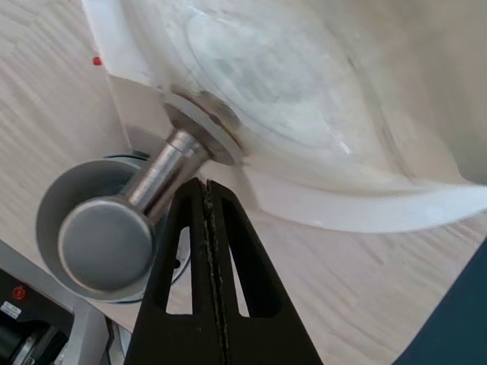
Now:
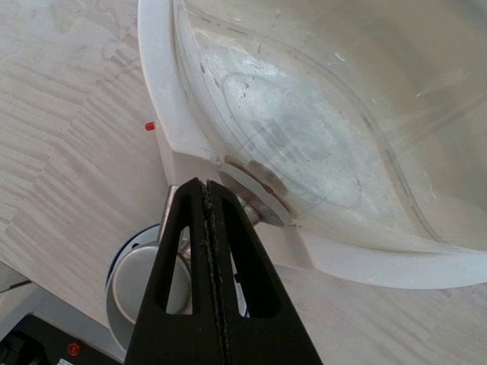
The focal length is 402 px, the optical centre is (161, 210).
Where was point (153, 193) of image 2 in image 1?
[97, 131]
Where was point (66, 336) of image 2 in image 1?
[12, 279]
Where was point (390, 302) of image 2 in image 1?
[323, 264]
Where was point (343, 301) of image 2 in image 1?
[278, 259]
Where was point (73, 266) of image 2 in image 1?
[6, 199]
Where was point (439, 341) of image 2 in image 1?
[363, 305]
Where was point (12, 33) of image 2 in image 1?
out of view
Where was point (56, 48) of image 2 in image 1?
out of view
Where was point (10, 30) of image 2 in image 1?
out of view
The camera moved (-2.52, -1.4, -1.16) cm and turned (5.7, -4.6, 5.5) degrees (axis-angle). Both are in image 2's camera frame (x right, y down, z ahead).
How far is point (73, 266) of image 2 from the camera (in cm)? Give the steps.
Match in image 1: (6, 199)
Lens distortion: small
Corrected for the turn = (6, 199) rotated by (-5.7, 4.6, -5.5) degrees = (43, 252)
Parallax in x = 43 - 73 = -30 px
Pixels from centre = 43 - 161 = -118 px
Depth = (focal length * move right - pixels from centre * move ahead) / parallax = (402 * (-2.52) - (-118) * (-1.16)) / (-30) = (-1013.04 - 136.88) / (-30) = -1149.92 / (-30) = 38.3 cm
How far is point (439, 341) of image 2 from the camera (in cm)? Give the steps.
Match in image 1: (363, 305)
Lens distortion: too large to triangulate
Depth by eye: about 36.2 cm
